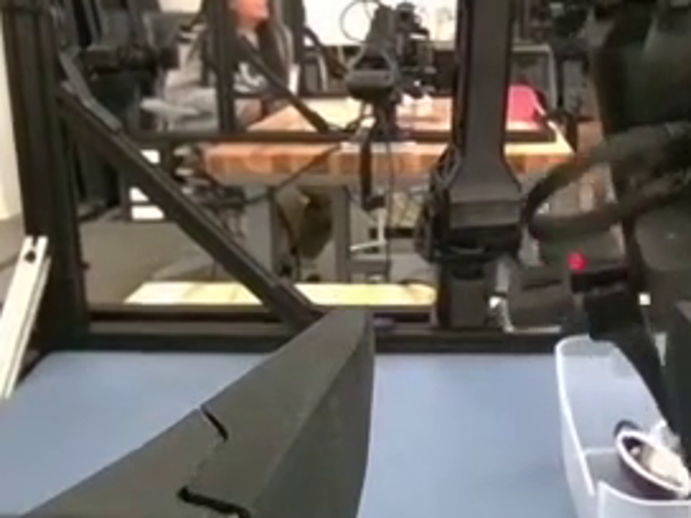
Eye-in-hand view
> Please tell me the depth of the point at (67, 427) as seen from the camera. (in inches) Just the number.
25.0
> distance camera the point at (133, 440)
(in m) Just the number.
0.611
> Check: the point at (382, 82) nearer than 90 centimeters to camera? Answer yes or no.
No
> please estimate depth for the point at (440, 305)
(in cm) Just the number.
73.7
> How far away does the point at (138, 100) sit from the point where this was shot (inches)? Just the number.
79.8
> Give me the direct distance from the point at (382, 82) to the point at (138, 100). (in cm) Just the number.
62.1
